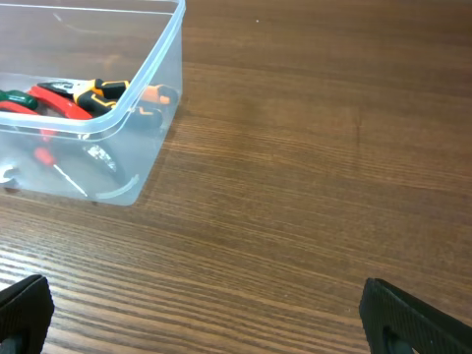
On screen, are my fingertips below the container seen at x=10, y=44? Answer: yes
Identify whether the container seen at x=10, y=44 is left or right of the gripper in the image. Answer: left
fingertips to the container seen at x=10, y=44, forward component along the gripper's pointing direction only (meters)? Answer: 0.318
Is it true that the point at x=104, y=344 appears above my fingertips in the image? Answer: no
